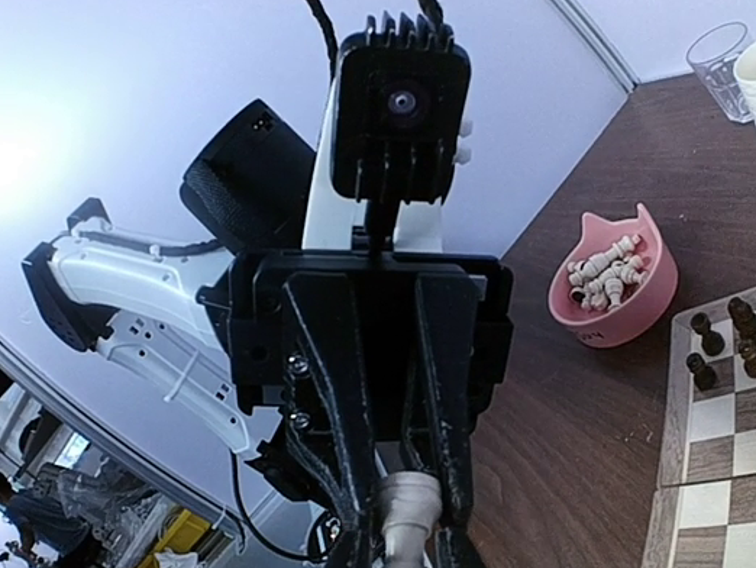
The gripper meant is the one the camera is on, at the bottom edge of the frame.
[request] Which one's nearer to the gripper jaws — the pawn at (704,377) or the board at (753,496)? Format: JSON
[reply] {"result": "board"}
[request] What's the approach-axis offset to the round pink bowl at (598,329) from the fingertips, in centimetres? Format: JSON
[reply] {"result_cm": 29.1}
[request] How far does the round pink bowl sit to either side of the jaws, in centimetres? Format: JSON Count left as positive.
[reply] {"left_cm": -17.3}
